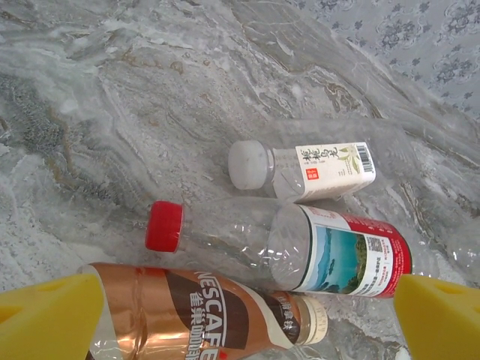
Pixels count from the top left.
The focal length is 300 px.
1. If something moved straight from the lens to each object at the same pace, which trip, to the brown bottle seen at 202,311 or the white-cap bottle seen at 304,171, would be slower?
the white-cap bottle
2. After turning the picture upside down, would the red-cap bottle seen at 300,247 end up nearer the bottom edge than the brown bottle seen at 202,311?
yes
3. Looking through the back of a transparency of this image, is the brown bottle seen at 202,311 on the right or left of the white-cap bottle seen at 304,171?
right
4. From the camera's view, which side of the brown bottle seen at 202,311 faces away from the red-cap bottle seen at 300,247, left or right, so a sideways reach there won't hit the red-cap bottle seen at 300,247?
left
